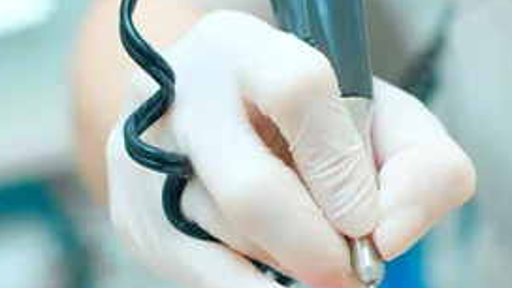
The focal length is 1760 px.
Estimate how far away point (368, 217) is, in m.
0.44
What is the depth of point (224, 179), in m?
0.44
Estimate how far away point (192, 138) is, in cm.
45.5
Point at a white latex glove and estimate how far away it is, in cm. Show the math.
Location: (277, 174)
Edges: (108, 147), (465, 200)
Size in the image = √((465 − 108)² + (200 − 147)²) = 361 px
True size ≈ 9.2 cm
Distance from the camera = focal length × true size / size in the image = 1760 × 9.2 / 361 = 44.9 cm
